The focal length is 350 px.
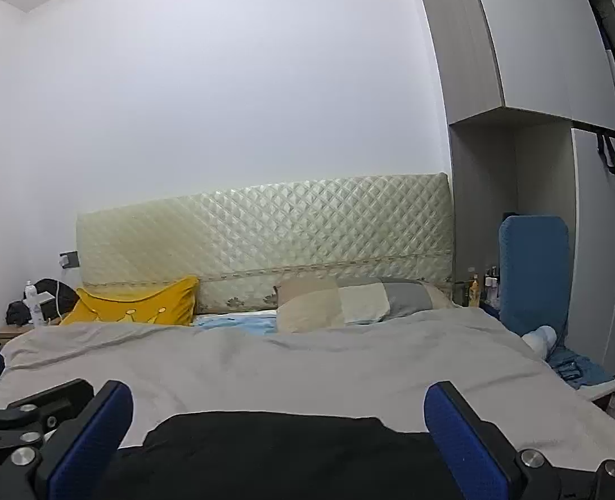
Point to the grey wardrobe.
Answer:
(534, 42)

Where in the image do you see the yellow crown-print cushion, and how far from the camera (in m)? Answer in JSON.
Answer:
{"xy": [134, 304], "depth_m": 1.332}

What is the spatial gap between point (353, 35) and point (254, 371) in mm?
1491

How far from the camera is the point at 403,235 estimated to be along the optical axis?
1445mm

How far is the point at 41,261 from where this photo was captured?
1528 mm

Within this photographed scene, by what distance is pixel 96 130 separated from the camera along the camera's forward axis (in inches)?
56.37

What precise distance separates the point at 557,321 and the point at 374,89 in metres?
1.25

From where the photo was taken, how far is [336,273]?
1462mm

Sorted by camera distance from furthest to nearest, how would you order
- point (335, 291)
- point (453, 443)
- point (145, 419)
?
1. point (335, 291)
2. point (145, 419)
3. point (453, 443)

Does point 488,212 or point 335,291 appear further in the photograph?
point 488,212

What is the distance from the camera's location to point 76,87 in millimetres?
1383

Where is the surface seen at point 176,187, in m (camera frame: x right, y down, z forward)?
(-0.592, -0.294, 1.488)

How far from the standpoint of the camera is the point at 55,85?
4.493ft

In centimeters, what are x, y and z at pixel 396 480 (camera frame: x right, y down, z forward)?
(11.6, 27.4, 34.3)

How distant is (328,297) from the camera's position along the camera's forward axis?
1.25 metres

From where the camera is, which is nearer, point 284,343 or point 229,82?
point 284,343

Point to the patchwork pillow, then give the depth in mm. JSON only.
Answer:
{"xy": [349, 301], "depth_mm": 1219}

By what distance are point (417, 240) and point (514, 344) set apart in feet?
2.20

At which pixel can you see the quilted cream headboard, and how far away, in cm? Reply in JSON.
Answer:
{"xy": [263, 233], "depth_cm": 145.6}

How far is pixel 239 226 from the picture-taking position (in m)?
1.45

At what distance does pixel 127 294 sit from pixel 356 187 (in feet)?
3.66
